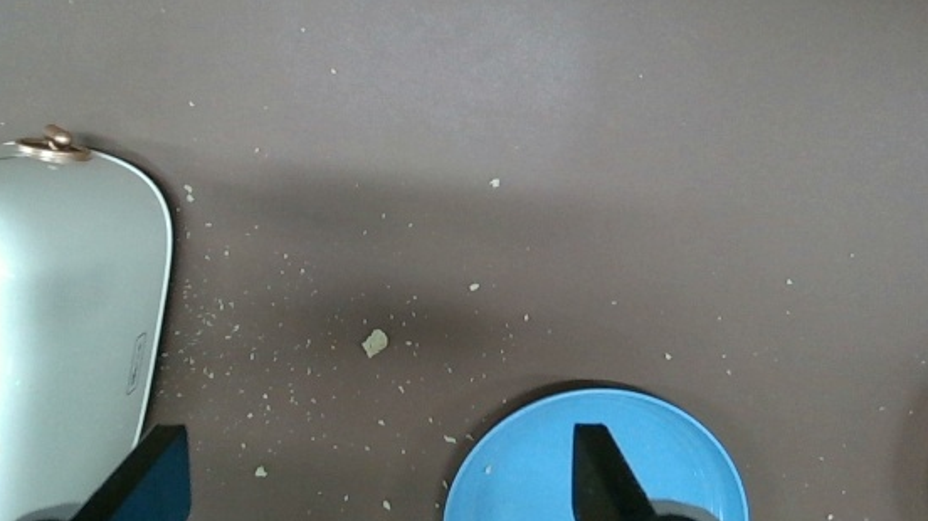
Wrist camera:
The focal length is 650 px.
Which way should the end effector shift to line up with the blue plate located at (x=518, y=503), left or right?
right
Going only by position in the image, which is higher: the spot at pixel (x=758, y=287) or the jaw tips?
the spot at pixel (x=758, y=287)
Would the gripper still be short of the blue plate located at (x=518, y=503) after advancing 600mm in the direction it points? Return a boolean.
false
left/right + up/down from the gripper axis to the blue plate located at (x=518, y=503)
right 7.4cm; down 17.1cm
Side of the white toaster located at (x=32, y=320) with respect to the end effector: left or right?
left
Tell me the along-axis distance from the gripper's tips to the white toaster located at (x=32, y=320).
11.3cm
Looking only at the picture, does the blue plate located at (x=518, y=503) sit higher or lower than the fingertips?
lower
